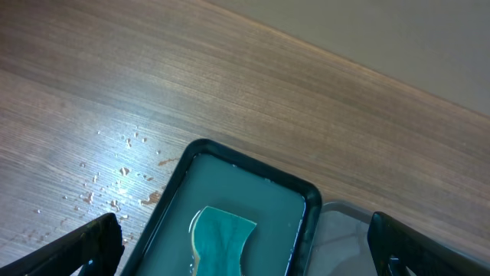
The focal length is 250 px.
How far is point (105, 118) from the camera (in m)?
0.357
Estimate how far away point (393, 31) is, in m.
0.387
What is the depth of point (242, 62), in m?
0.430
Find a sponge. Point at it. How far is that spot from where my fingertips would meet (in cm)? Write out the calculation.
Where the fingertips would meet: pixel (242, 226), depth ~ 9.5 cm
Sponge: pixel (223, 233), depth ~ 29.0 cm
Ahead = object depth - fingertip depth = 29.0 - 9.5 = 19.5 cm
Right of the fingertips ~ -2.5 cm
Down from the fingertips ~ 7.7 cm
Total distance = sqrt(ahead**2 + right**2 + down**2) = sqrt(19.5**2 + (-2.5)**2 + 7.7**2) = 21.1 cm
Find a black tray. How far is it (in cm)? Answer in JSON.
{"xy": [253, 164], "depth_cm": 33.4}
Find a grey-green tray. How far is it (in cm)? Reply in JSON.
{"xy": [344, 223], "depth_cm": 34.6}
